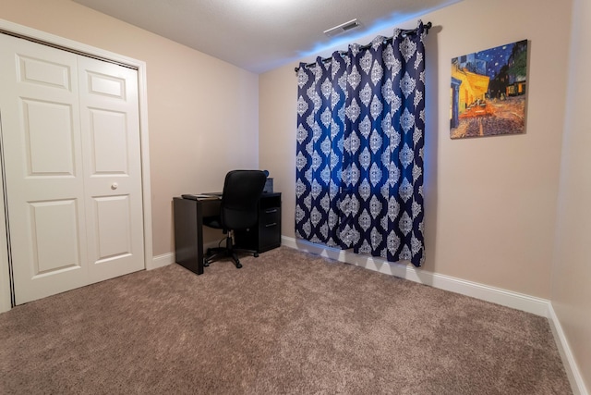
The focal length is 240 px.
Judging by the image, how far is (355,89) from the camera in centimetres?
244

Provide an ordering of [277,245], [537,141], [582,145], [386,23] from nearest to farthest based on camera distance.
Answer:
[582,145], [537,141], [386,23], [277,245]

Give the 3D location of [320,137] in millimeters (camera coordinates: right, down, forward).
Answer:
(296, -699, 2791)

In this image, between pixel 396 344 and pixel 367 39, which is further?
pixel 367 39

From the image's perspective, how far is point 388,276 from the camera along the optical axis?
2418 millimetres

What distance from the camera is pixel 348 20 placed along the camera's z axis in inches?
87.1

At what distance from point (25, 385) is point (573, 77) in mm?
3463

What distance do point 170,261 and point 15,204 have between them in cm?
133

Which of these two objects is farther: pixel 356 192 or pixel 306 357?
pixel 356 192

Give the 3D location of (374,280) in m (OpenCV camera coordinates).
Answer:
(0.76, 0.80, 2.32)

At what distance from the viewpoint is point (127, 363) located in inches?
50.8

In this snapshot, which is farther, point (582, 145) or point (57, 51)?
point (57, 51)

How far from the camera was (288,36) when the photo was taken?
249 centimetres

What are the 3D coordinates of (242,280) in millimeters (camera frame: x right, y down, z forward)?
(-509, 796, 2297)

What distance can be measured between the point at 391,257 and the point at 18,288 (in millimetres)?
3089

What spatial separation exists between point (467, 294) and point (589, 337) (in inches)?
40.3

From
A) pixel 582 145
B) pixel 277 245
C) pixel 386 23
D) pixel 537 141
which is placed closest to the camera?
pixel 582 145

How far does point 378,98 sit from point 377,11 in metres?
0.70

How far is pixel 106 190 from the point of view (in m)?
2.25

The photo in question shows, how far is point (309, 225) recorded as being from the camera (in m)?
2.98

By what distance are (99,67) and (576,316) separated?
376cm

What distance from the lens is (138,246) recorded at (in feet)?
8.15

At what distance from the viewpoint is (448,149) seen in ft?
6.82
